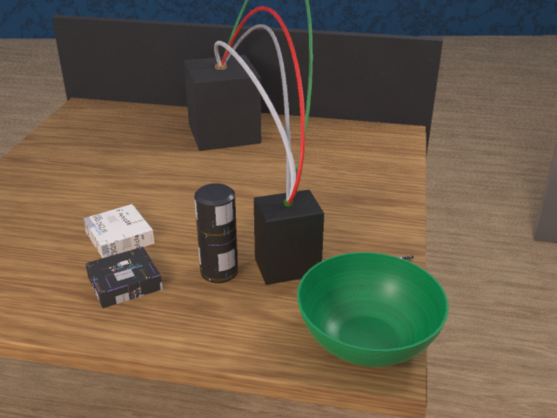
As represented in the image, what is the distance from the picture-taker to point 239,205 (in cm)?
106.2

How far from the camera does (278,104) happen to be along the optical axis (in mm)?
1352

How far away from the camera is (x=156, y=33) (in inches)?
51.96

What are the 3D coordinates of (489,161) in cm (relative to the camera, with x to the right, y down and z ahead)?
(81.9, -18.4, 250.3)

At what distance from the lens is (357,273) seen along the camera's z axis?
0.844 meters

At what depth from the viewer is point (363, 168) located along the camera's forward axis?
1.167 m

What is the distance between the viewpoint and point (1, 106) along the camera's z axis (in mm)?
2935

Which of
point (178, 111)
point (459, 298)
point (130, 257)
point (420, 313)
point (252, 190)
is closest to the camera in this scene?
point (420, 313)

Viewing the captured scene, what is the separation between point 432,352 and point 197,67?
93.7 centimetres

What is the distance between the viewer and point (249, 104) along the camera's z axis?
1.198 meters

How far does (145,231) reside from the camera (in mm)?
951

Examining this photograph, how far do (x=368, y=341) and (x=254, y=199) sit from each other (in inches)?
9.50

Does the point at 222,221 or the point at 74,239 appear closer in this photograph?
the point at 222,221

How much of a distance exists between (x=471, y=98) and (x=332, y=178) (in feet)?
6.898

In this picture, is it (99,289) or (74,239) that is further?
(74,239)

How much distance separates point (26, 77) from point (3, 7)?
0.698 m

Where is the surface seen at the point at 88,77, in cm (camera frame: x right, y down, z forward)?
(-41.4, -28.5, 140.4)
